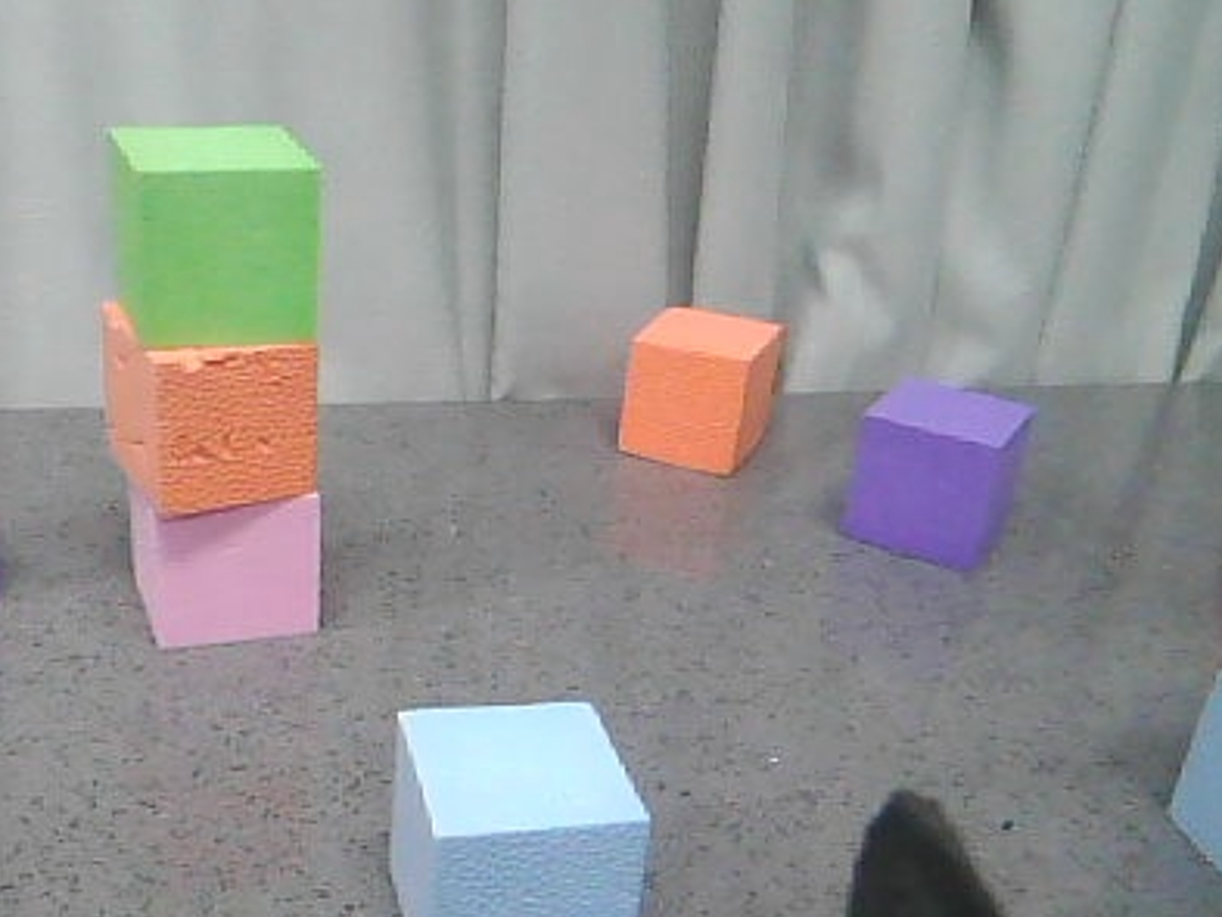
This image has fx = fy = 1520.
Q1. With a horizontal ruler's zero at the left edge of the photo, which has the smaller reading, the green cube located at (209, 203) or the orange cube located at (701, 362)?
A1. the green cube

Q2. If a ripple spread out evenly in all directions from the camera, which object would it pass second, the green cube located at (209, 203) or the orange cube located at (701, 362)?
A2. the orange cube

Q3. If the robot clears objects from left to right in the image, which does it pick first, the green cube located at (209, 203) or the orange cube located at (701, 362)?
A3. the green cube

Q4. If the only one of the orange cube located at (701, 362) and the green cube located at (209, 203) left unmoved is the one nearest the lens, is the orange cube located at (701, 362) left unmoved?
A4. no

